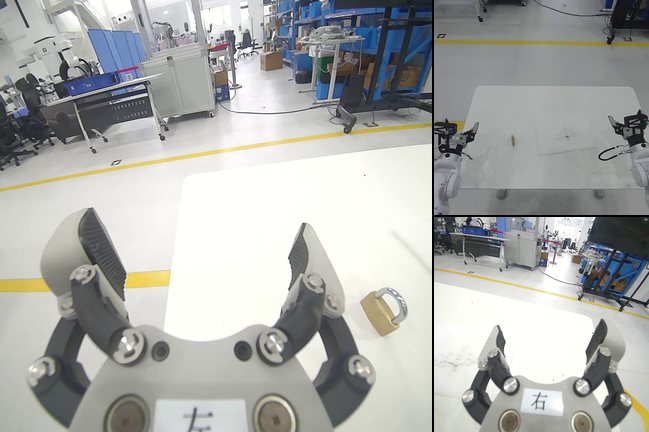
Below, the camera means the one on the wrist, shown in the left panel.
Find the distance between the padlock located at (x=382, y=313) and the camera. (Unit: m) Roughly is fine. 0.22 metres
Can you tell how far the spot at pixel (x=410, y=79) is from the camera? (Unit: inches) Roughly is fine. 84 inches
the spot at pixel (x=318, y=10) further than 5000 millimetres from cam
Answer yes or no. no
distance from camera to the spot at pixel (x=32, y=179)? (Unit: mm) 2432 millimetres
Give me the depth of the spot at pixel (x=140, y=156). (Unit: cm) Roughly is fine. 241 centimetres
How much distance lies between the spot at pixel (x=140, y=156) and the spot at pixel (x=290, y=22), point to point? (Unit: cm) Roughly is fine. 459 centimetres
